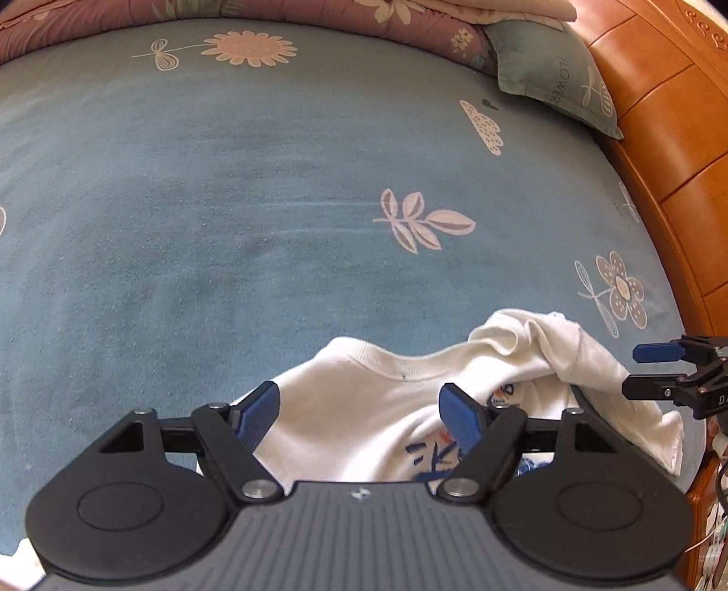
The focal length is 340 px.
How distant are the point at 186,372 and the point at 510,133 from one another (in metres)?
0.61

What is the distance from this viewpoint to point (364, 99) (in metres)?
0.42

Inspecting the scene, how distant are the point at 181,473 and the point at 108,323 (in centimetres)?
21.9

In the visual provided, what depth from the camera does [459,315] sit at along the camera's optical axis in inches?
12.69

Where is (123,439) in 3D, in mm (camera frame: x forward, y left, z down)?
(70, 65, 38)

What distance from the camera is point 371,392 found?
9.43 inches

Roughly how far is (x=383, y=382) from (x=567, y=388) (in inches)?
8.13

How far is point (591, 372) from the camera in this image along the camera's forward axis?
0.929 feet

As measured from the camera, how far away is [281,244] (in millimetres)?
291

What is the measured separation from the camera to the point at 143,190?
261 millimetres

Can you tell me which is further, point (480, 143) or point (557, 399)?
point (480, 143)

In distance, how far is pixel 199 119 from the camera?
31.6 centimetres

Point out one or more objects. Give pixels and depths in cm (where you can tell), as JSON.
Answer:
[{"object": "dusty-pink floral quilt", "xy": [89, 21]}, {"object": "wide bed", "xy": [236, 218], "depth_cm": 28.5}, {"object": "grey-green pillow", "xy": [552, 85], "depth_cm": 55.7}, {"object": "glossy orange-brown wooden headboard", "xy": [675, 118]}]

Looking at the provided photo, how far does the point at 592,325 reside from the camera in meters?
0.40

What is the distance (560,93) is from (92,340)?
0.89m

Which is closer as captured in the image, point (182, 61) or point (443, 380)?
point (443, 380)

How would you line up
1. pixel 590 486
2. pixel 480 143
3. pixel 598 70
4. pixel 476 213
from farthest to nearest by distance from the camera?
1. pixel 598 70
2. pixel 480 143
3. pixel 476 213
4. pixel 590 486

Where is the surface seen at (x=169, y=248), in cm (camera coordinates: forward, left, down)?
(25.1, 16.2, -4.1)
